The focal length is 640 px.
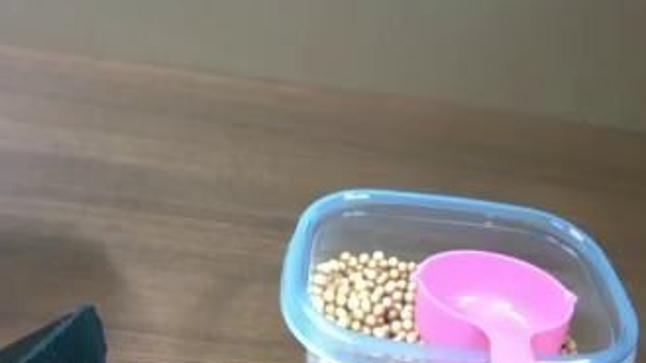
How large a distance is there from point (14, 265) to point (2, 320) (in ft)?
0.135

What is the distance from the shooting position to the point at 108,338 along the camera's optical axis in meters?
0.345

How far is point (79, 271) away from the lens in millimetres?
384

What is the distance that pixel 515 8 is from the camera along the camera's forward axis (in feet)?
1.912

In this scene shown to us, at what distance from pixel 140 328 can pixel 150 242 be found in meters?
0.071

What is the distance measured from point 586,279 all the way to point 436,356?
0.379ft

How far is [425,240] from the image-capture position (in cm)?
35.3

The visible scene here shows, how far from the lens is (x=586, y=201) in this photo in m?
0.511

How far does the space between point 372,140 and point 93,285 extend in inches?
10.28

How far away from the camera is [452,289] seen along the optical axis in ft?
1.063

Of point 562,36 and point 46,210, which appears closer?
point 46,210

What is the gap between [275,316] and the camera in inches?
14.48

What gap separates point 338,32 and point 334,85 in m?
0.056

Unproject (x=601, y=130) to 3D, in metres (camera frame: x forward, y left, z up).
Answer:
(0.635, -0.294, 0.053)

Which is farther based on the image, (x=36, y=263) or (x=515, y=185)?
(x=515, y=185)

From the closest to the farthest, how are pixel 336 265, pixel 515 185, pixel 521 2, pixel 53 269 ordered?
pixel 336 265
pixel 53 269
pixel 515 185
pixel 521 2

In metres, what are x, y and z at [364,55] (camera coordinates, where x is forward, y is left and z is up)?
(0.618, -0.042, 0.124)

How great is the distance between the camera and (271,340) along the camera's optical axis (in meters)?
0.354

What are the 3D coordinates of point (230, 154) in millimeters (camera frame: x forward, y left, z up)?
(509, 69, 23)

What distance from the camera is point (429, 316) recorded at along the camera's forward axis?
288mm

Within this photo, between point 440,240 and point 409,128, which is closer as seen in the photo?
point 440,240

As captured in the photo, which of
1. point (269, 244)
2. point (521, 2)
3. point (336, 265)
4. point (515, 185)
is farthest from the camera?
point (521, 2)

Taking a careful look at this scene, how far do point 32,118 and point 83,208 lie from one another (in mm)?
131
